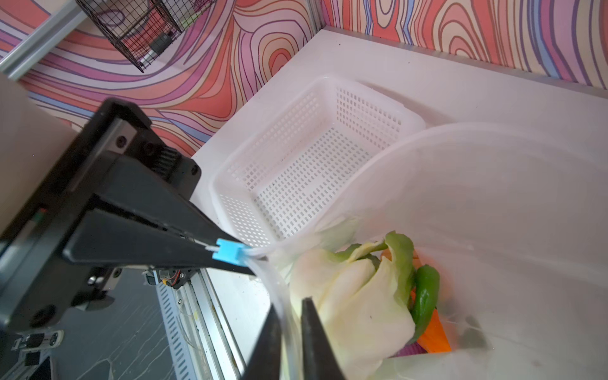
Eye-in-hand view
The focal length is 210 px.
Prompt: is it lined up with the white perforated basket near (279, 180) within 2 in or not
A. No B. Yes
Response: A.

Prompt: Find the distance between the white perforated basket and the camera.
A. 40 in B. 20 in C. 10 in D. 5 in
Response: B.

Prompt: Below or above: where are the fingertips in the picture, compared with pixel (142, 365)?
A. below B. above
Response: B.

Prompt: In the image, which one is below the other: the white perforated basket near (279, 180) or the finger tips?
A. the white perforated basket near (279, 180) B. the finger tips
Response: B.

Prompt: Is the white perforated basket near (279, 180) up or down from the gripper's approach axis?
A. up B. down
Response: B.

